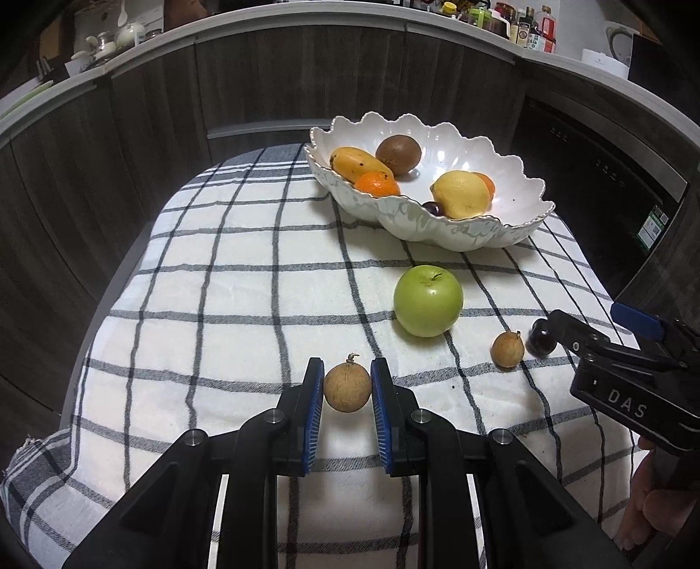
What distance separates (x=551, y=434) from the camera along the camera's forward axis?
0.445 feet

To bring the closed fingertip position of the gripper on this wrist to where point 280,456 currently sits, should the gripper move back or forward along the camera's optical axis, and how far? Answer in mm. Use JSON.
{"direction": "back", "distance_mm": 69}

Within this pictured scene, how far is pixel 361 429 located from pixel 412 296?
86mm

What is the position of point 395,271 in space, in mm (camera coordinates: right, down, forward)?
(42, -23, 229)

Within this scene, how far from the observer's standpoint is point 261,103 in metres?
0.612

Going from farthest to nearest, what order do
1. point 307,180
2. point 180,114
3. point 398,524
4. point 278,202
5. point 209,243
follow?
point 180,114 → point 307,180 → point 278,202 → point 209,243 → point 398,524

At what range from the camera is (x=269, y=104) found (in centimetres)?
62.0

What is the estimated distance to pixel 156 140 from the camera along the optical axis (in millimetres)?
623

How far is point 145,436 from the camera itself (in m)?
0.122

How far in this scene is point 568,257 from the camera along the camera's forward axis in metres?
0.266

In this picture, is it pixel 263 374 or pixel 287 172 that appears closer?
pixel 263 374

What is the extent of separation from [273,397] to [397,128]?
0.389 m

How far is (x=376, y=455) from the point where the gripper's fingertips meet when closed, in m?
0.057

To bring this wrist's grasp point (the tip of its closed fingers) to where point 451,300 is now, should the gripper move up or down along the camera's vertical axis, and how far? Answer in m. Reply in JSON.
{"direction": "up", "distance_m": 0.033}

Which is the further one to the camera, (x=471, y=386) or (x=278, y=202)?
(x=278, y=202)

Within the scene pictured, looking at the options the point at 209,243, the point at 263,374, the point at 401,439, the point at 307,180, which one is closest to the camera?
the point at 401,439

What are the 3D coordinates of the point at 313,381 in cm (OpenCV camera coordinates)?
(-1.3, 3.1, 9.6)

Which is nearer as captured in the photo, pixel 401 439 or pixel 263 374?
pixel 401 439

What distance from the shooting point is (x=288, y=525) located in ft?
0.340

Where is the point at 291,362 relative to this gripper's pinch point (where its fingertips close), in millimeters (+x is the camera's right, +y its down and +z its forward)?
(-36, 7, 40)

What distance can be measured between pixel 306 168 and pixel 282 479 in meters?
0.359

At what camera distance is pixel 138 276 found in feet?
0.678

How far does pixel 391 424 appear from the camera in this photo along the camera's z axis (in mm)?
72

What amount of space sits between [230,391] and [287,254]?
0.129 metres

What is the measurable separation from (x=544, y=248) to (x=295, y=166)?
1.166 ft

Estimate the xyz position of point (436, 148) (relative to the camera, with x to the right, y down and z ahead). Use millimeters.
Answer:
(136, -226, 345)

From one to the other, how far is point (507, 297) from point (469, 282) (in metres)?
0.041
